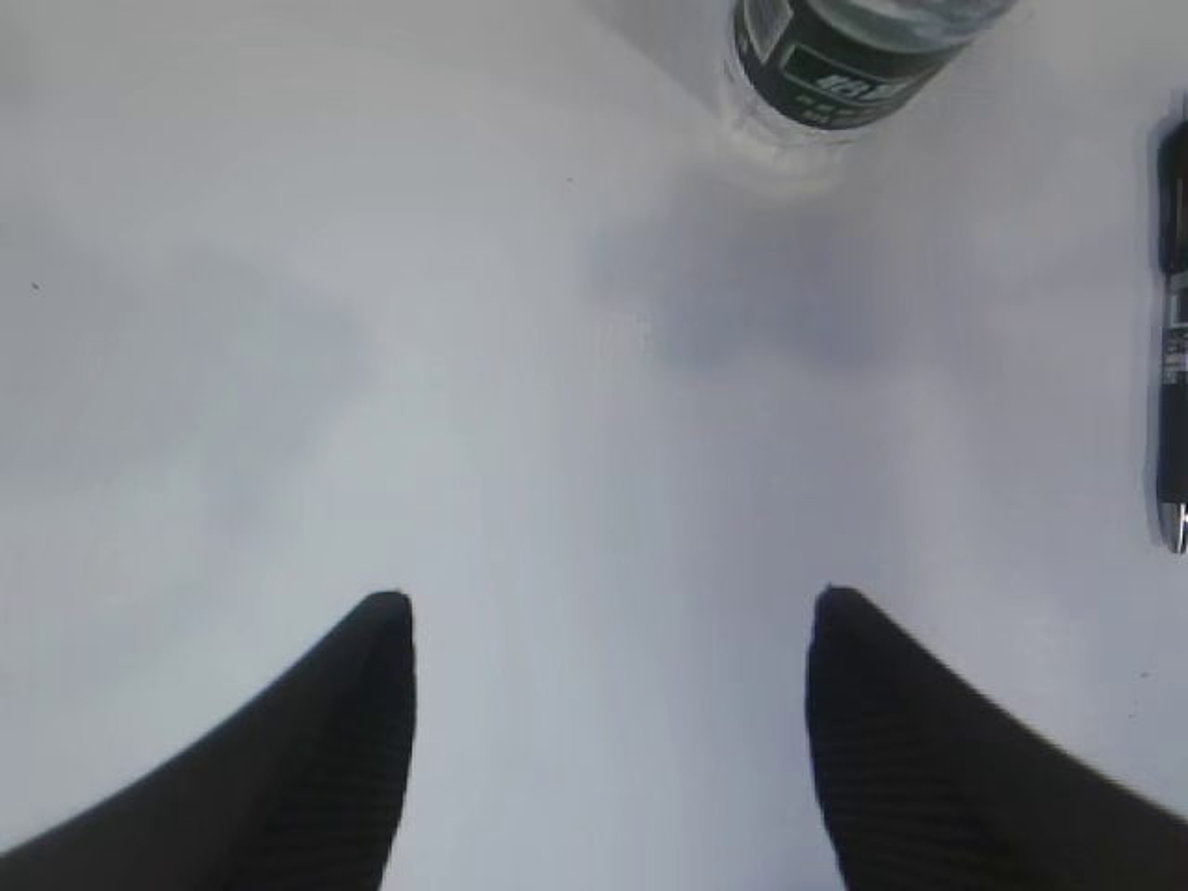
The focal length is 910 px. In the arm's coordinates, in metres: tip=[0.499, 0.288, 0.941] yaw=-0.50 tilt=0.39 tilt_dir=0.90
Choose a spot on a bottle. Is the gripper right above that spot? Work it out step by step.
Bottle: pixel (819, 69)
Spot straight below the gripper: (567, 531)
Error right in the image: about 0.057 m
Error up in the image: about 0.117 m
Image right, in the arm's axes = (cos(yaw), sin(yaw)) = (cos(-0.50), sin(-0.50)) = (0.878, -0.479)
Image up, in the arm's axes = (-sin(yaw), cos(yaw)) = (0.479, 0.878)
Move = error right * image right + error up * image up = 0.057 * (0.878, -0.479) + 0.117 * (0.479, 0.878) = (0.106, 0.075) m
Target = tip + move = (0.499, 0.288) + (0.106, 0.075) = (0.605, 0.363) m
Distance to move = sqrt(0.106^2 + 0.075^2) = 0.130 m
Lined up (within 0.02 m)? 0.130 >= 0.02, so no
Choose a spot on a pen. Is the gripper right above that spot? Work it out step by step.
Pen: pixel (1174, 153)
Spot straight below the gripper: (567, 531)
Error right in the image: about 0.184 m
Error up in the image: about 0.116 m
Image right, in the arm's axes = (cos(yaw), sin(yaw)) = (cos(-0.50), sin(-0.50)) = (0.878, -0.479)
Image up, in the arm's axes = (-sin(yaw), cos(yaw)) = (0.479, 0.878)
Move = error right * image right + error up * image up = 0.184 * (0.878, -0.479) + 0.116 * (0.479, 0.878) = (0.217, 0.014) m
Target = tip + move = (0.499, 0.288) + (0.217, 0.014) = (0.716, 0.302) m
Distance to move = sqrt(0.217^2 + 0.014^2) = 0.217 m
Lined up (within 0.02 m)? 0.217 >= 0.02, so no
